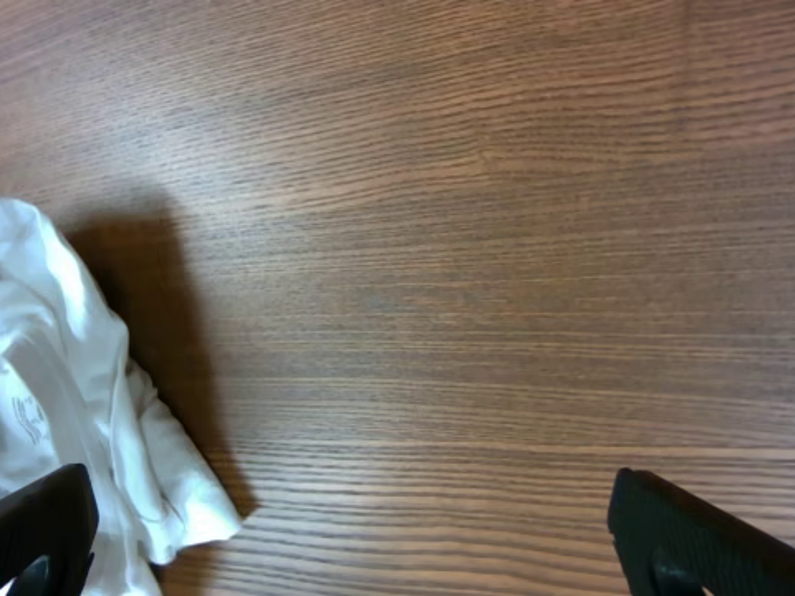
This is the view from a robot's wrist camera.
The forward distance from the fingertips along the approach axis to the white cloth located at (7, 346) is 14.1cm.
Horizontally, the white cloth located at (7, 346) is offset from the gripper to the left.
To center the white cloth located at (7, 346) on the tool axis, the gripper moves 16.6cm left and 5.2cm down.
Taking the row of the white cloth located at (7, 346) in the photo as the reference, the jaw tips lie below it.
